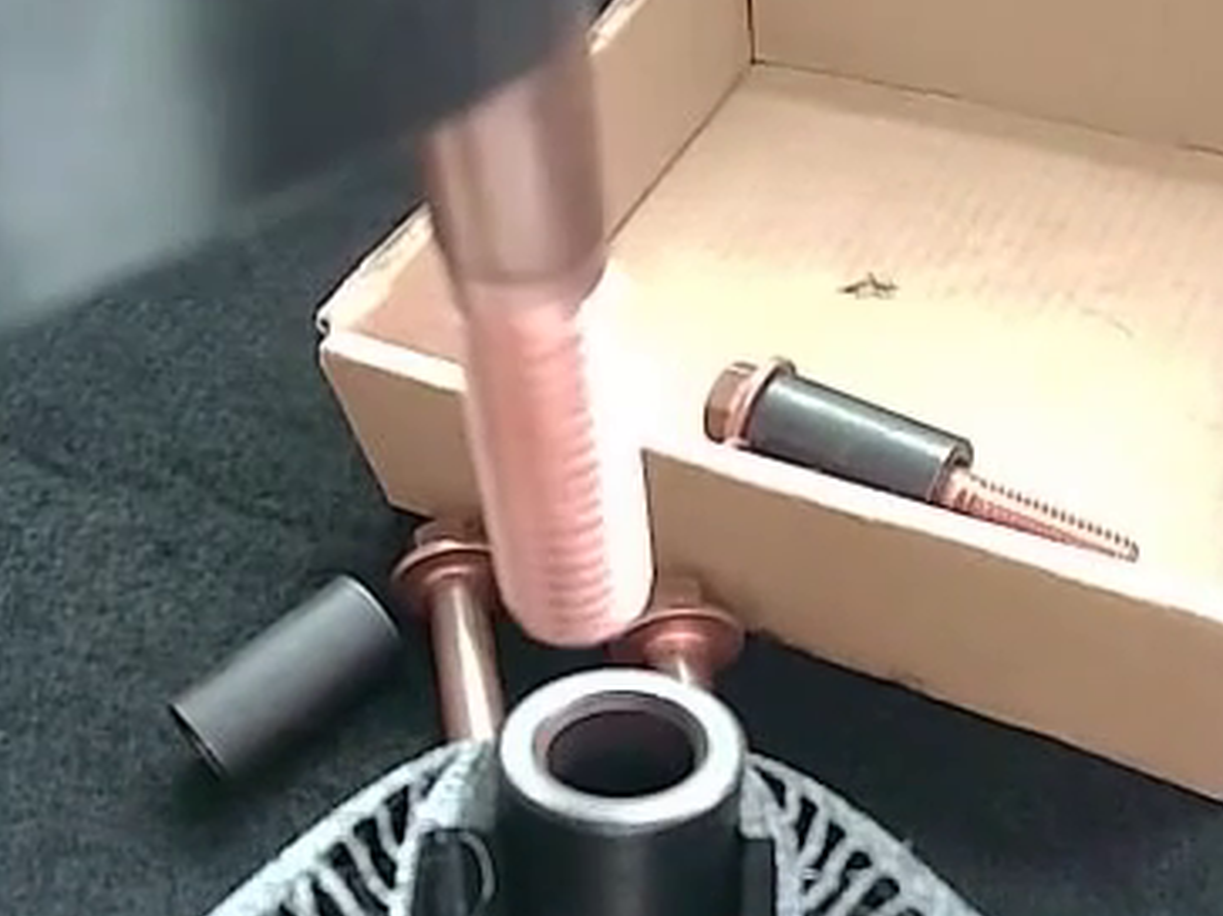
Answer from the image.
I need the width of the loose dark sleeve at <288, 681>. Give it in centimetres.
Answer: 1.8 cm
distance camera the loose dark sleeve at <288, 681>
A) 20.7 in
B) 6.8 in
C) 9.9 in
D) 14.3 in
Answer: C)
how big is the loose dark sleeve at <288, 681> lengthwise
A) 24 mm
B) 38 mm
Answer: B)
